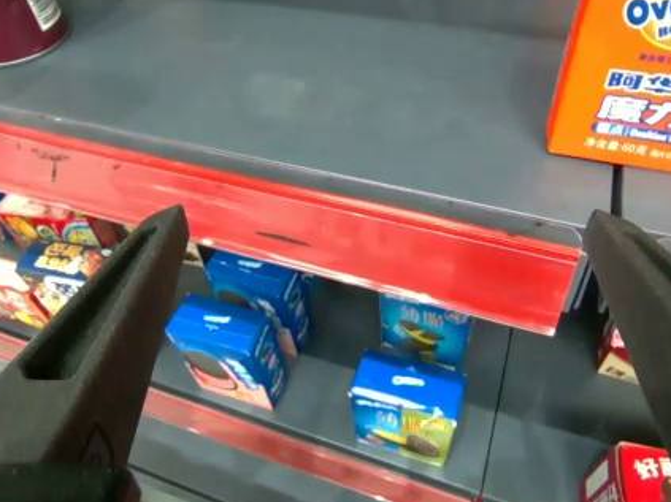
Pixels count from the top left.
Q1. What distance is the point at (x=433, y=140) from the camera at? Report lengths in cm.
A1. Approx. 24.4 cm.

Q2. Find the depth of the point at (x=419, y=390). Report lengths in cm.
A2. Approx. 46.9 cm.

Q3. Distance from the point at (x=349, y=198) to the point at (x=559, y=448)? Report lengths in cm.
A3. Approx. 45.0 cm.

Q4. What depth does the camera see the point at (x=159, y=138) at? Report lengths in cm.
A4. Approx. 26.2 cm.

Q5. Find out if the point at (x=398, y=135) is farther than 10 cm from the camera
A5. Yes.

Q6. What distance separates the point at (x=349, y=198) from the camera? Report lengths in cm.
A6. Approx. 23.1 cm.

